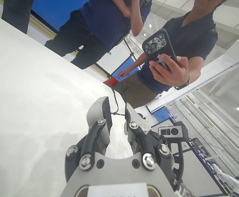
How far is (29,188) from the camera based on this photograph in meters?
0.114

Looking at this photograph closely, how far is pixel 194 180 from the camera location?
0.628 meters

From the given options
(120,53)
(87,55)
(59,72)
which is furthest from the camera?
(120,53)

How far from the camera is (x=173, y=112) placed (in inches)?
152.91

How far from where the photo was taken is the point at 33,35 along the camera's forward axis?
3.816 ft

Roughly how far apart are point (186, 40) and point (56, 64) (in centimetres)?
69.1

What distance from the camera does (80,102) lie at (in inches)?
12.41

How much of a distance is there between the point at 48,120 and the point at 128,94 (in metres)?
0.656

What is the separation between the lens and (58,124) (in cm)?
21.0

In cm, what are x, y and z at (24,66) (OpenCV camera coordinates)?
(-24.3, -9.2, 21.5)

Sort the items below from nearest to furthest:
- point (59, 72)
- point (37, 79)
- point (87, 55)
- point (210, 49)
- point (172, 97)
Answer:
point (37, 79), point (59, 72), point (210, 49), point (87, 55), point (172, 97)

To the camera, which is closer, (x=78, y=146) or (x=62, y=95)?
(x=78, y=146)

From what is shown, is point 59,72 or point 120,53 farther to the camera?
point 120,53

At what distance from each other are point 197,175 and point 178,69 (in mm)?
932

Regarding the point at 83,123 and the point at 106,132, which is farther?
the point at 83,123

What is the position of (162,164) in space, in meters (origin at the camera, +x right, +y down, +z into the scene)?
(0.033, 0.046, 0.061)

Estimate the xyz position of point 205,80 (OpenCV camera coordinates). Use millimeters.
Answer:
(2656, -640, 2489)

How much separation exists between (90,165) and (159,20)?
4.684m

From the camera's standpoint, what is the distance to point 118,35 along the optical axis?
66.9 cm

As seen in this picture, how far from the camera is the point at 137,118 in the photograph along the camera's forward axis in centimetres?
10.4

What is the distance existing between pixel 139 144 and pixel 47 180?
180mm

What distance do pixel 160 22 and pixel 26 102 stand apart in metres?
4.603

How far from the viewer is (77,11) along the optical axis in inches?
21.47
